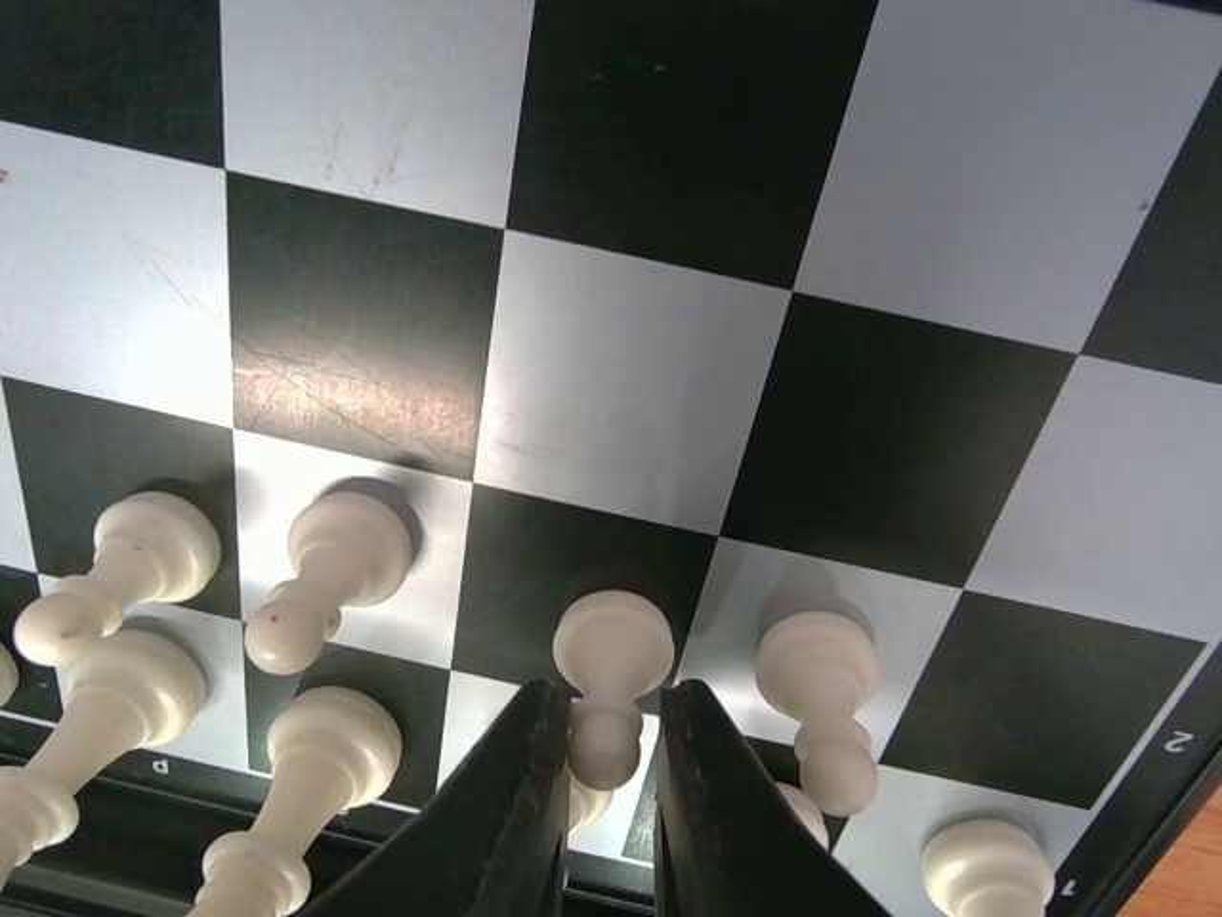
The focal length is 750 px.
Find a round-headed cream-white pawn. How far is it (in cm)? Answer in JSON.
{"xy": [613, 644], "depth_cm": 9.5}
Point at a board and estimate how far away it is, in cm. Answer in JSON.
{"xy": [739, 314], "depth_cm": 8.1}
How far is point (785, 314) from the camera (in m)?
0.08
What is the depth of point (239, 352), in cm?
9.0
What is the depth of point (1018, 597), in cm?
9.3
